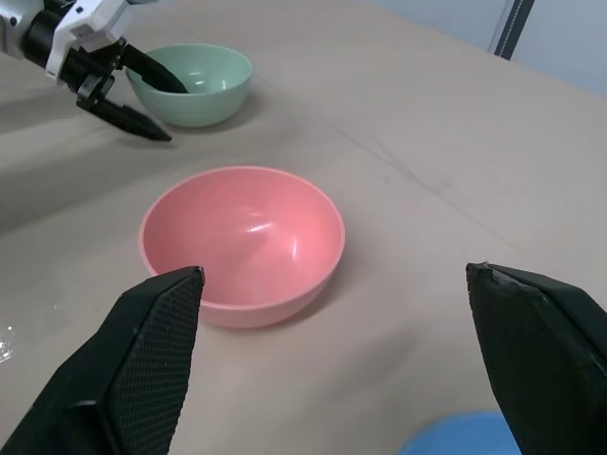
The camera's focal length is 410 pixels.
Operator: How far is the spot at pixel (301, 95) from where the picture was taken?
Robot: ~0.517 meters
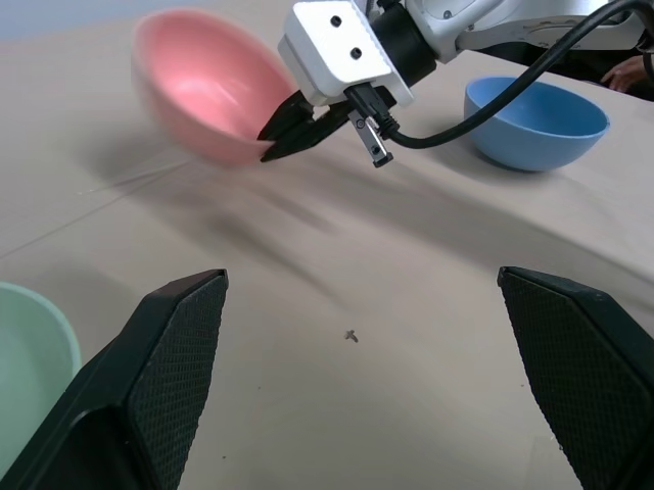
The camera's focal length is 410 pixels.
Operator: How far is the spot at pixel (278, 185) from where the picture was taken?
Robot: ~0.348 meters
